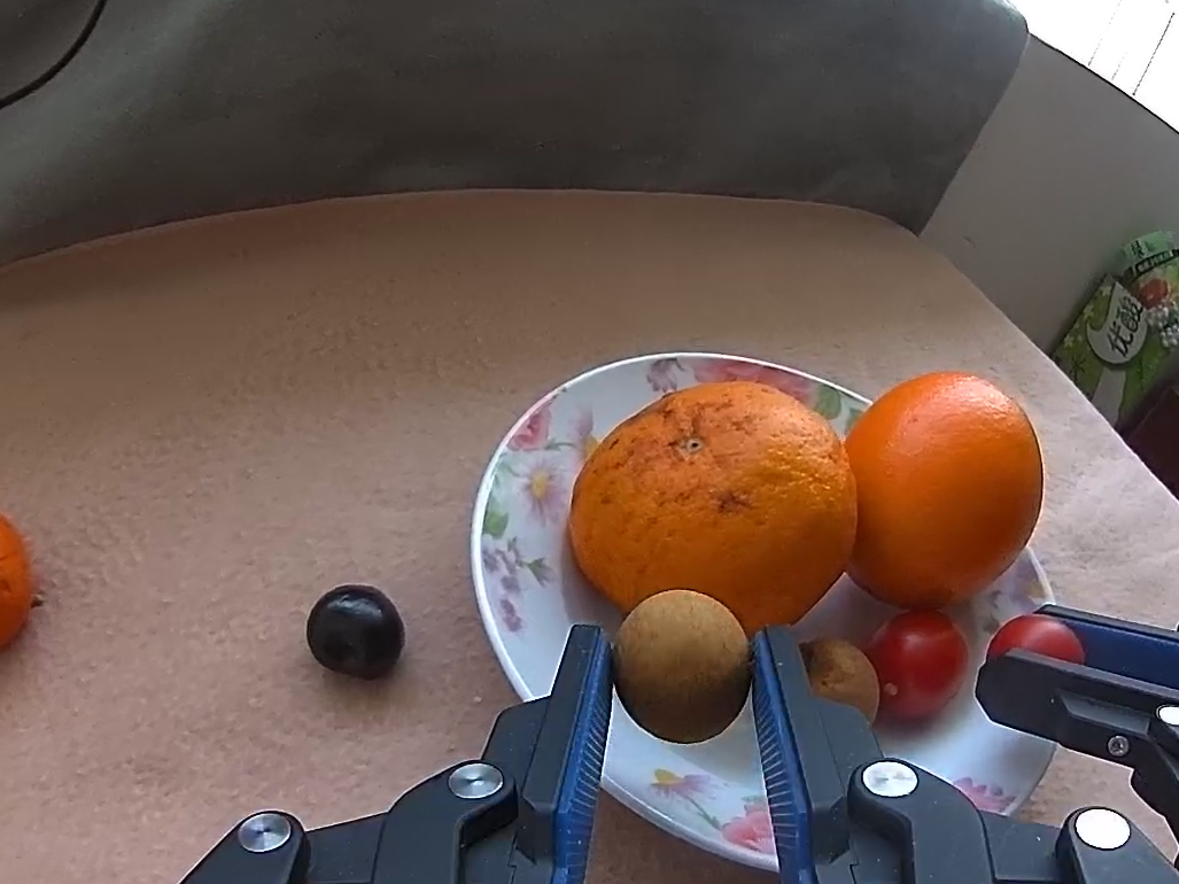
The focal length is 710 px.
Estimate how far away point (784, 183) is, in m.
0.401
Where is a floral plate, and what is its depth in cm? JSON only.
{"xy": [705, 792], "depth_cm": 14.3}
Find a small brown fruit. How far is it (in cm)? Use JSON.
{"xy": [680, 652], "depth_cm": 11.2}
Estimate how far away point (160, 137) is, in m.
0.194
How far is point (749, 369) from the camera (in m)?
0.252
